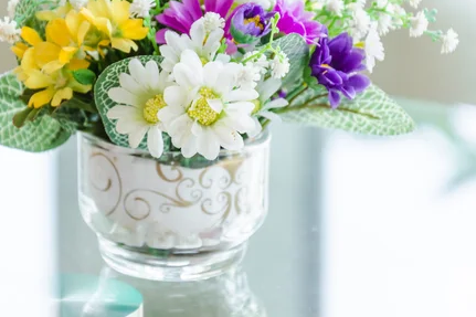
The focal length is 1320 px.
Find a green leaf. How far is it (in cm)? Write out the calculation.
Pixel: (350, 113)
Opposite edges: (283, 108), (413, 120)
Apparent size = √((413 − 283)² + (120 − 108)²) = 131 px
Actual size ≈ 5.7 cm
Distance from the camera = focal length × actual size / apparent size = 1320 × 5.7 / 131 = 57.4 cm
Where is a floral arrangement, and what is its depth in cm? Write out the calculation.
Pixel: (190, 44)
Opposite edges: (1, 41), (455, 34)
Apparent size = √((455 − 1)² + (41 − 34)²) = 454 px
Actual size ≈ 18.0 cm
Distance from the camera = focal length × actual size / apparent size = 1320 × 18.0 / 454 = 52.3 cm
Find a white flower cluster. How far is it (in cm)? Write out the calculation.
Pixel: (198, 94)
Opposite edges: (107, 114), (288, 70)
Apparent size = √((288 − 107)² + (114 − 70)²) = 186 px
Actual size ≈ 7.0 cm
Distance from the camera = focal length × actual size / apparent size = 1320 × 7.0 / 186 = 49.7 cm
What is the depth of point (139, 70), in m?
0.505
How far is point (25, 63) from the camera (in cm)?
52.2
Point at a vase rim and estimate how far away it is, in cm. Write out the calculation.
Pixel: (176, 154)
Opposite edges: (81, 136), (268, 140)
Apparent size = √((268 − 81)² + (140 − 136)²) = 187 px
Actual size ≈ 7.8 cm
Distance from the camera = focal length × actual size / apparent size = 1320 × 7.8 / 187 = 55.1 cm
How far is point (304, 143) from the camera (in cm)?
71.9
